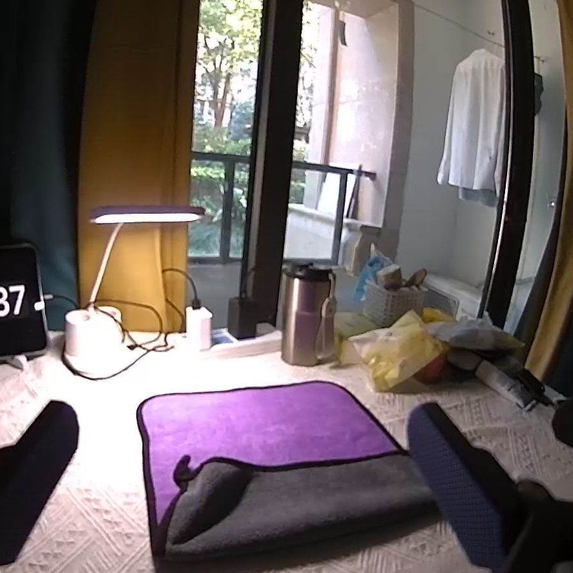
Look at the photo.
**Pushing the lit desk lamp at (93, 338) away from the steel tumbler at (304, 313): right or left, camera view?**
left

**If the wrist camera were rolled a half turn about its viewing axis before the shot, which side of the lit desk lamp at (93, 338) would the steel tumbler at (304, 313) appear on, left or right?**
left

